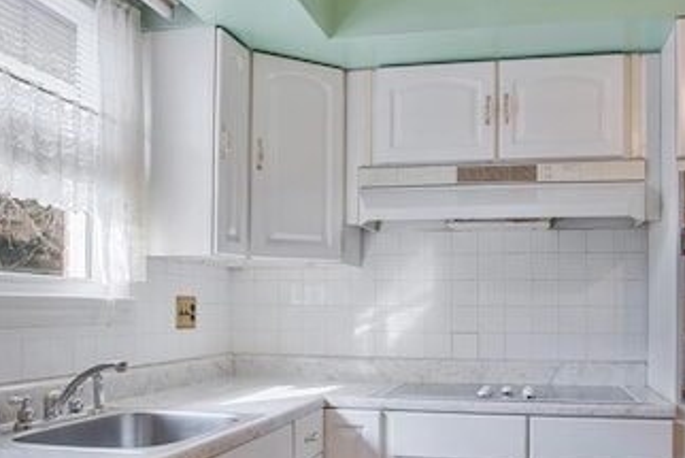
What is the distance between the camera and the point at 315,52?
8.00 feet

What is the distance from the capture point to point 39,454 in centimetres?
134

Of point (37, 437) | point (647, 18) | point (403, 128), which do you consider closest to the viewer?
point (37, 437)

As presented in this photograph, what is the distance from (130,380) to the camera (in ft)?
7.04

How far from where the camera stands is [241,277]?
2.88 m

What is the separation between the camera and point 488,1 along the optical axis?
7.21ft

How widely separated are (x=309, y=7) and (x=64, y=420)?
139 centimetres

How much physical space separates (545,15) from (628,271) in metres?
1.00

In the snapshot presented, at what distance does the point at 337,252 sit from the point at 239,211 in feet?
1.35

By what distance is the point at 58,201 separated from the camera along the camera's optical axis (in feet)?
6.40

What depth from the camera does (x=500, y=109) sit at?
2352mm

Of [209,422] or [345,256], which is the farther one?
[345,256]

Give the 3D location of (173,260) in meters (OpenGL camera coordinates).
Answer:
(-0.61, -0.13, -2.46)

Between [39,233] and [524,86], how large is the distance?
64.3 inches

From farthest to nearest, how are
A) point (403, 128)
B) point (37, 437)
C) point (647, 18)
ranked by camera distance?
point (403, 128), point (647, 18), point (37, 437)

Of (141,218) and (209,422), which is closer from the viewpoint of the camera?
(209,422)

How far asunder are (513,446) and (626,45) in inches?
55.5

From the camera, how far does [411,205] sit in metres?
2.38

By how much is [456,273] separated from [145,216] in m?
1.19

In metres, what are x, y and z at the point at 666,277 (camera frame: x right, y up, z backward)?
(1.08, -0.16, -2.07)

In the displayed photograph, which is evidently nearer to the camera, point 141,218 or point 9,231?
point 9,231

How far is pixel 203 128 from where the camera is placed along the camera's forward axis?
2237 mm

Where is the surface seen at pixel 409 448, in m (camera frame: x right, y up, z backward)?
(0.23, -0.73, -2.10)
